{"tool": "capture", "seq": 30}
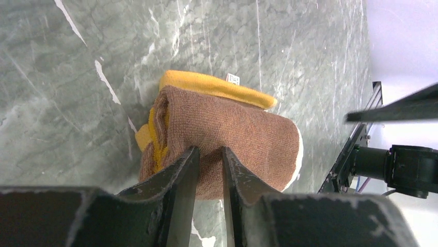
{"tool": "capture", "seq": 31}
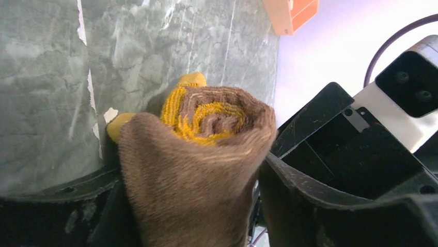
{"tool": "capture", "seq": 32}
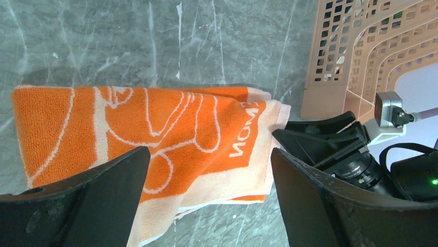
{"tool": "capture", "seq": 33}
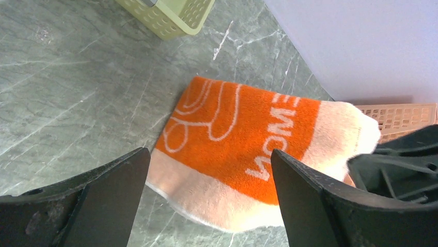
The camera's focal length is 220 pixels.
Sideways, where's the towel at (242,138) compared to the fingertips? 0.033 meters right.
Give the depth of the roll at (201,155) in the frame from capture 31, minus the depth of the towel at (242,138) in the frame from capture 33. -0.175 meters.
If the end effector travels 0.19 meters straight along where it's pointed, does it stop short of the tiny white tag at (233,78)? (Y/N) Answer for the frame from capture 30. N.
